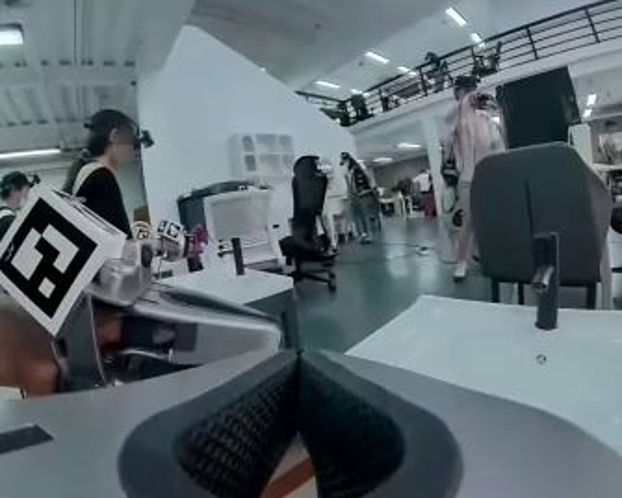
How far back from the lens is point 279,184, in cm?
411.6
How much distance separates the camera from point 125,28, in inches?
70.6
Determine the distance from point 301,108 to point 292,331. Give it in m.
4.380
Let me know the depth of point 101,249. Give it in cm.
13.4
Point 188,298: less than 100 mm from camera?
no
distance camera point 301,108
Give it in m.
4.508
